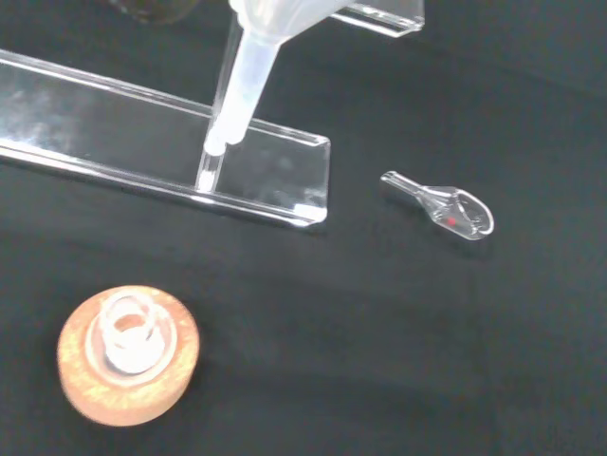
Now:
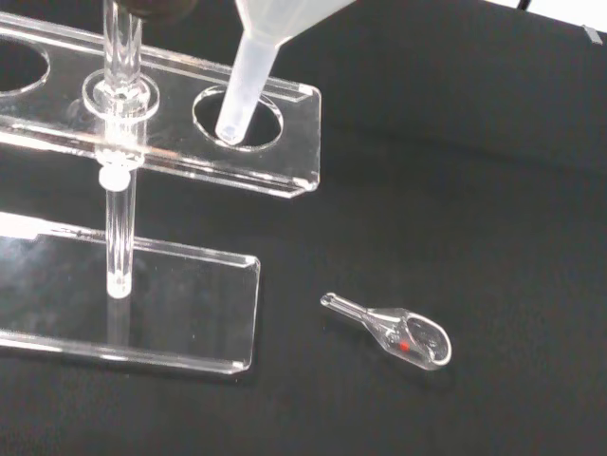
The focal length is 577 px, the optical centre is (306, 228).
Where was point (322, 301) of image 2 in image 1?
[383, 177]
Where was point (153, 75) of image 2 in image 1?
out of view
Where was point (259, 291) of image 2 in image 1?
[329, 164]
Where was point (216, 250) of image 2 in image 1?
[291, 128]
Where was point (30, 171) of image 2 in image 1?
[131, 48]
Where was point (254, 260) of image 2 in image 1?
[325, 140]
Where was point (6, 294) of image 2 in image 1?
[119, 142]
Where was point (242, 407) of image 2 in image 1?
[317, 250]
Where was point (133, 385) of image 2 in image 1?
[227, 223]
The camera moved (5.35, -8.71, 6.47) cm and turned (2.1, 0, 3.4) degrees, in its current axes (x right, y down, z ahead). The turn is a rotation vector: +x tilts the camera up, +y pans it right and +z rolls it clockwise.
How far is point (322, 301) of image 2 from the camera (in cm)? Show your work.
Match in image 1: (383, 177)
Lens distortion: small
With the camera's turn undone = (383, 177) rotated by (-2.1, 0, -3.4) degrees = (380, 194)
Disparity in y = 194 - 301 = -107 px
Pixels from centre = 194 - 228 = -34 px
Depth = (focal length · move down - pixels from centre · move ahead) / disparity = (577 · (-8.71) - (-34) · 6.47) / (-107) = (-5025.67 - (-219.98)) / (-107) = -4805.69 / (-107) = 44.9 cm
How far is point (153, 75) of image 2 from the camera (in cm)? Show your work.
Match in image 1: out of view, so can't triangulate
Depth by eye ≈ 29.3 cm
